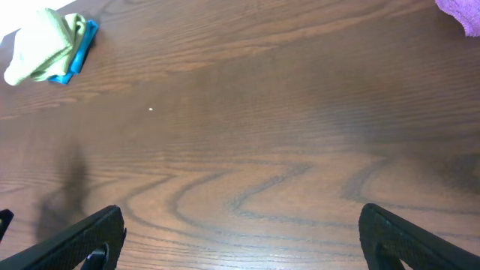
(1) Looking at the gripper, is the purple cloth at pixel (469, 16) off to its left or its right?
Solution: From what I can see, right.
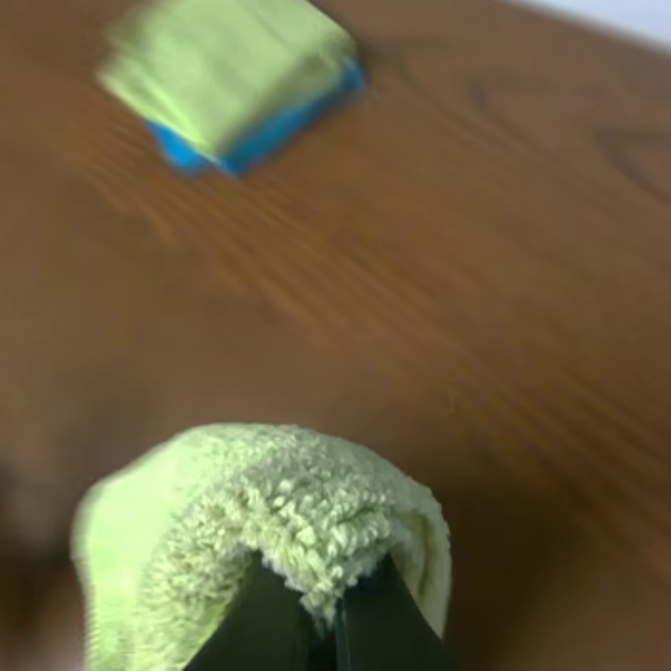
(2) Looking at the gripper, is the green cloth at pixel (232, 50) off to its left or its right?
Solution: From what I can see, left.
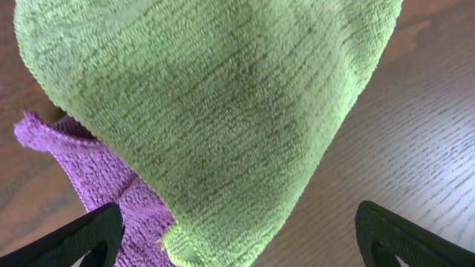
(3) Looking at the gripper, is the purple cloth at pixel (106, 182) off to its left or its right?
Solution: From what I can see, left.
